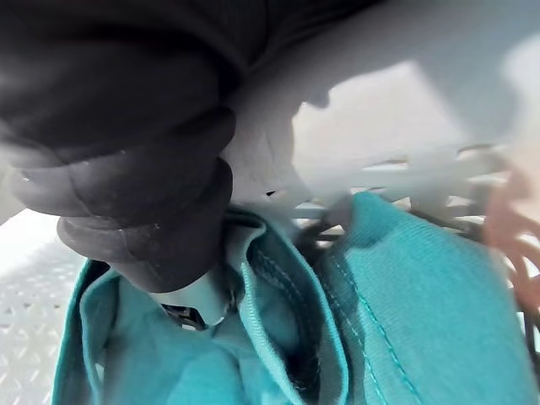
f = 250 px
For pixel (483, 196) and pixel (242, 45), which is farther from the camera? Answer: pixel (483, 196)
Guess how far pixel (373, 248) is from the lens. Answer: 3.1 in
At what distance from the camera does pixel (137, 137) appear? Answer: 2.0 in
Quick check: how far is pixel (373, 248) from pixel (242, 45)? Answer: 2.6 in
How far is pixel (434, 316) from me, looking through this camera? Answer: 3.0 in
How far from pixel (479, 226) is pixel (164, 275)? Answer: 4.1 in
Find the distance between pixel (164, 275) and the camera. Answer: 2.8 in
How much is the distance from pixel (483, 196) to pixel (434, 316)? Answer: 1.7 in
